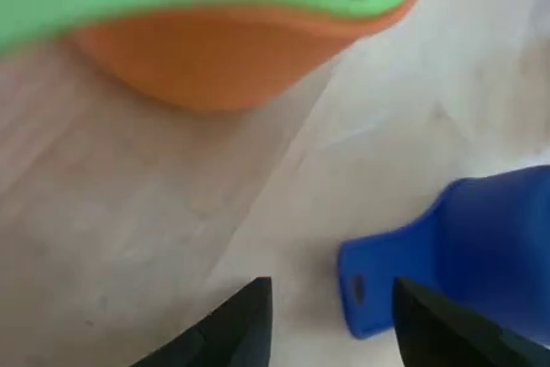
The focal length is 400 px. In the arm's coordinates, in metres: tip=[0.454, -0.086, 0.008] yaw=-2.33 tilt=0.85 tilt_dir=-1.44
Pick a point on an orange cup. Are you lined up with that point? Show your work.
Orange cup: at (214, 57)
Going straight down, the gripper lands at: (306, 295)
Offset right in the image ≈ -0.048 m
Offset up in the image ≈ 0.039 m
Image right, in the arm's axes = (cos(yaw), sin(yaw)) = (cos(-2.33), sin(-2.33)) = (-0.688, -0.725)
Image up, in the arm's axes = (-sin(yaw), cos(yaw)) = (0.725, -0.688)
Move = offset right × image right + offset up × image up = -0.048 × (-0.688, -0.725) + 0.039 × (0.725, -0.688) = (0.061, 0.008) m
New position = tip + move = (0.454, -0.086) + (0.061, 0.008) = (0.515, -0.078) m
Distance to move = √(0.061² + 0.008²) = 0.062 m
Lined up (within 0.02 m)? 0.062 ≥ 0.02, so no
